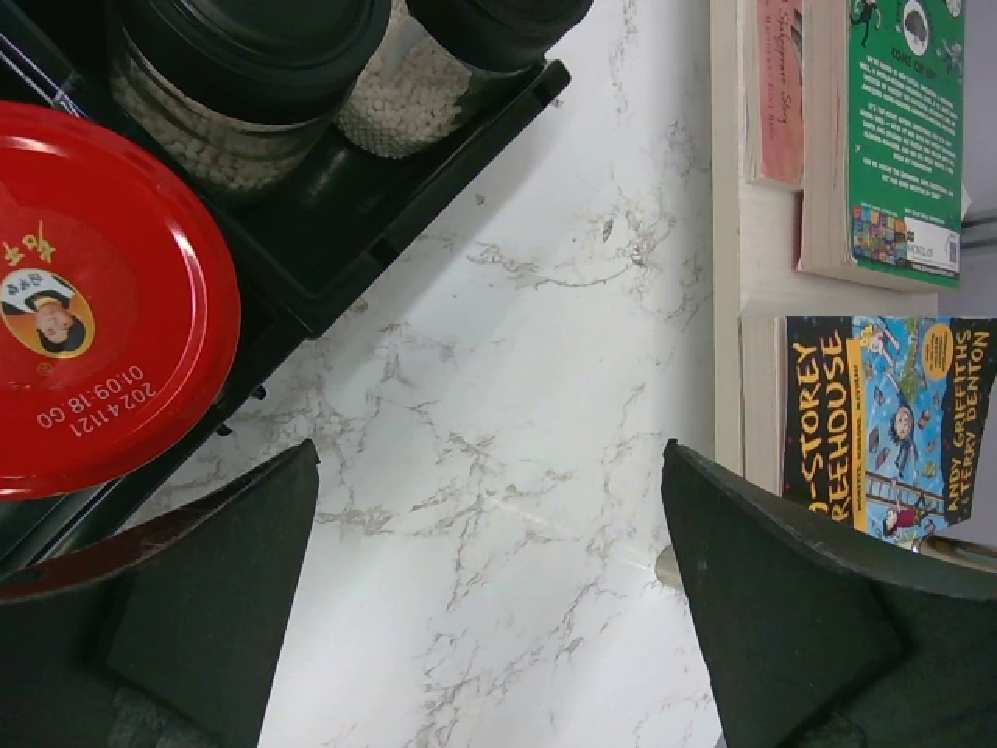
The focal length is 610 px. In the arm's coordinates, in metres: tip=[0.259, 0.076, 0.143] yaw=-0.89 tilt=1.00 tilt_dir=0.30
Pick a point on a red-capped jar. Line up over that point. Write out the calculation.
Red-capped jar: pixel (94, 296)
Where the gripper would land: (337, 431)
Error right in the picture ≈ -0.081 m
Error up in the picture ≈ 0.033 m
Picture right, in the arm's axes = (cos(yaw), sin(yaw)) = (cos(-0.89), sin(-0.89)) = (0.629, -0.777)
Picture up, in the arm's axes = (-sin(yaw), cos(yaw)) = (0.777, 0.629)
Move = error right * picture right + error up * picture up = -0.081 * (0.629, -0.777) + 0.033 * (0.777, 0.629) = (-0.025, 0.084) m
Target = tip + move = (0.259, 0.076) + (-0.025, 0.084) = (0.234, 0.160) m
Length of the move = sqrt((-0.025)^2 + 0.084^2) = 0.088 m
Already lined up (within 0.02 m)? 0.088 >= 0.02, so no
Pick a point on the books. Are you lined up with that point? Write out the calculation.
Books: pixel (896, 125)
Where the gripper would land: (337, 431)
Error right in the picture ≈ 0.265 m
Error up in the picture ≈ 0.156 m
Picture right, in the arm's axes = (cos(yaw), sin(yaw)) = (cos(-0.89), sin(-0.89)) = (0.629, -0.777)
Picture up, in the arm's axes = (-sin(yaw), cos(yaw)) = (0.777, 0.629)
Move = error right * picture right + error up * picture up = 0.265 * (0.629, -0.777) + 0.156 * (0.777, 0.629) = (0.288, -0.108) m
Target = tip + move = (0.259, 0.076) + (0.288, -0.108) = (0.547, -0.032) m
Length of the move = sqrt(0.288^2 + (-0.108)^2) = 0.308 m
Lined up (within 0.02 m)? 0.308 >= 0.02, so no
